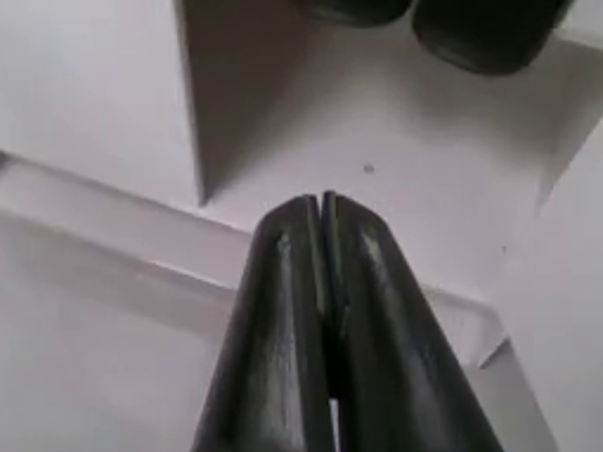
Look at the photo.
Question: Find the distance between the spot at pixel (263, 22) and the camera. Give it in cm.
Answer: 78.9

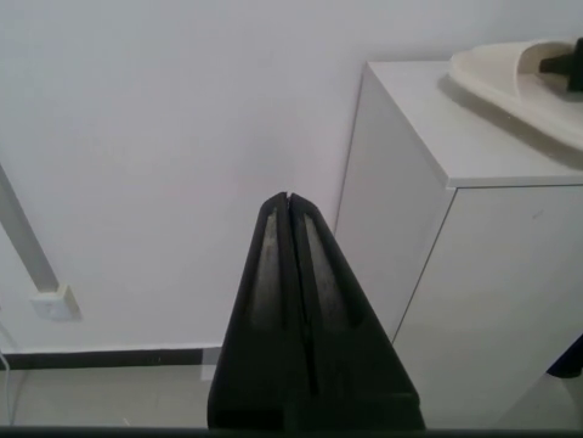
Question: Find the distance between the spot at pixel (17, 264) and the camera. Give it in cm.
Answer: 78.9

